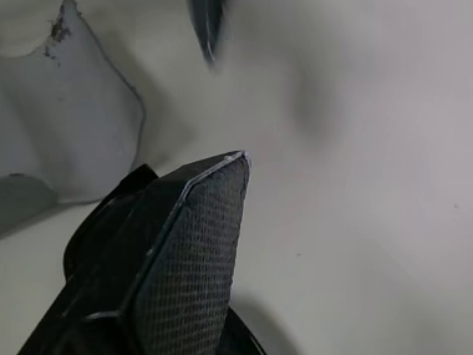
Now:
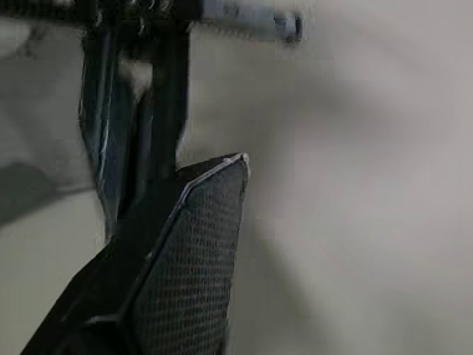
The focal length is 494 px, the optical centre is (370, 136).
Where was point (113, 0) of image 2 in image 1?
moved
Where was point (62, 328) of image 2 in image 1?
on the gripper
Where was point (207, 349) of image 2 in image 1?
on the gripper
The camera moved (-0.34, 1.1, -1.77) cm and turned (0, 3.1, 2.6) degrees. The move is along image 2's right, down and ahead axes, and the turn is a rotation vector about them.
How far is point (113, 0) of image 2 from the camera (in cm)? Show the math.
Match in image 1: it moved, so can't triangulate
Depth ≈ 14.8 cm
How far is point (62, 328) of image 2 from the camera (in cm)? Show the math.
Match in image 1: it moves with the camera, so can't triangulate
Depth ≈ 5.5 cm
